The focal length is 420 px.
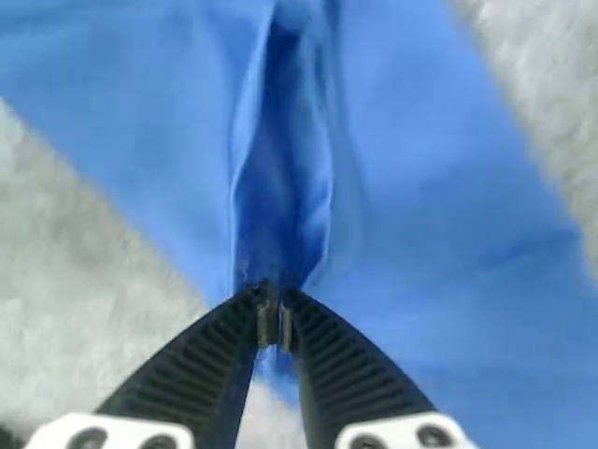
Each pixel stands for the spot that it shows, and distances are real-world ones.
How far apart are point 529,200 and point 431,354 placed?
76mm

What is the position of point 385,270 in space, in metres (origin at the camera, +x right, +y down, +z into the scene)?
(0.030, 0.018, 0.164)

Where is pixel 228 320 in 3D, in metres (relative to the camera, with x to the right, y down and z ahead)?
(-0.021, 0.025, 0.111)

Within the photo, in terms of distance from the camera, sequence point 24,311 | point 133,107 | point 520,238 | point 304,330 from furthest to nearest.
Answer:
point 24,311
point 520,238
point 133,107
point 304,330

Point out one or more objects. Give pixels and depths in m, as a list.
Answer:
- blue shirt (420, 188): 0.151 m

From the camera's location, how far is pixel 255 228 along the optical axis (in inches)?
5.81

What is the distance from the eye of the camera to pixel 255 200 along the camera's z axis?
0.469 ft

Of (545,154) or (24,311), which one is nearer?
(545,154)

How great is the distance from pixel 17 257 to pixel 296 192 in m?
0.12

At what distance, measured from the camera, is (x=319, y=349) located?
0.338 feet

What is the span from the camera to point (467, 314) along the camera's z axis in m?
0.18

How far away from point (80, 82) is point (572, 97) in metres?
0.15

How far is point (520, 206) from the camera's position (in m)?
0.15

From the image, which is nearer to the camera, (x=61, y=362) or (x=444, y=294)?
(x=444, y=294)

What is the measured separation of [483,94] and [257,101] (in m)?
0.07

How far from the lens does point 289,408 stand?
21.4 centimetres

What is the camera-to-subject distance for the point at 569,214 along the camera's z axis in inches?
6.09

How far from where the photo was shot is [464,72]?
0.434 feet
